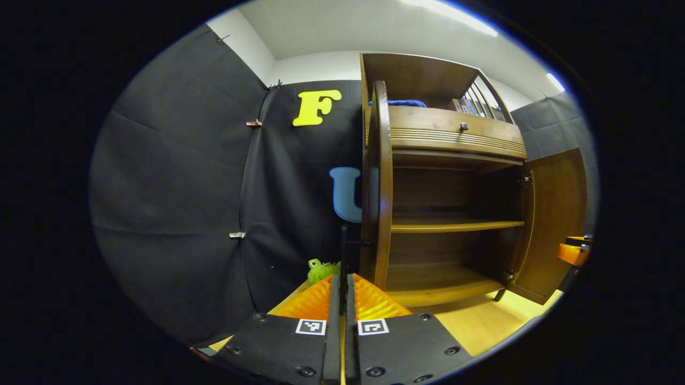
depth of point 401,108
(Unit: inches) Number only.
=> 16.8
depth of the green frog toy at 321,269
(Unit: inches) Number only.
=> 20.9
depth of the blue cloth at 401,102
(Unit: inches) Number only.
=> 18.2
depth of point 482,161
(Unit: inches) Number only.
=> 15.4
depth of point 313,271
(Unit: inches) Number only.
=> 20.8
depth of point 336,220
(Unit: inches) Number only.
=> 36.0
